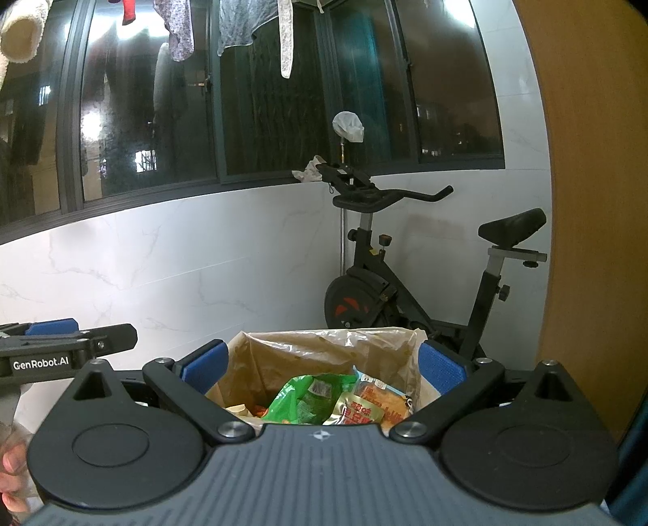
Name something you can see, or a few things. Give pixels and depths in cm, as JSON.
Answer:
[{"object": "plastic liner", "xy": [284, 348], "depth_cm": 47.2}, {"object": "exercise bike", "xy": [405, 291], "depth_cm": 122.0}, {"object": "orange packet", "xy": [390, 400], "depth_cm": 36.2}, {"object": "box", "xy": [336, 356], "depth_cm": 45.6}, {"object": "green packet", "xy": [308, 399], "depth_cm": 33.5}]

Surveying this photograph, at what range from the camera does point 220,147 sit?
53.45 inches

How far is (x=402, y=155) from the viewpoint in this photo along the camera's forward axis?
5.006ft

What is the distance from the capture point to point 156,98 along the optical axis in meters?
1.132

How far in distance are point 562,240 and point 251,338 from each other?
2.005 feet

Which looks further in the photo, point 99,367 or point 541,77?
point 541,77

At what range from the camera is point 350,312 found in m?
1.457

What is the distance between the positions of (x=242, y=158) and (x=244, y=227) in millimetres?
387

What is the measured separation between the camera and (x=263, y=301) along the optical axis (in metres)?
1.450

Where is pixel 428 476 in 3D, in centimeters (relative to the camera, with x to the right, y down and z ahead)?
(1.9, 3.7, 4.2)

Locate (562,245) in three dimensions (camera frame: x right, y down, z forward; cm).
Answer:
(47.2, -4.5, 46.5)

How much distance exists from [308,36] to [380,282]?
64.68 inches

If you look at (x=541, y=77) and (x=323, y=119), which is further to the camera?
(x=323, y=119)

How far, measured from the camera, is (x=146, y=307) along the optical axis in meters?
1.080

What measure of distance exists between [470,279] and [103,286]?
1525mm

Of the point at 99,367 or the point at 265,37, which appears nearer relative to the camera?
the point at 99,367

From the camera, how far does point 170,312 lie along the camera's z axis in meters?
1.152

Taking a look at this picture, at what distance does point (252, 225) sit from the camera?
4.543 ft
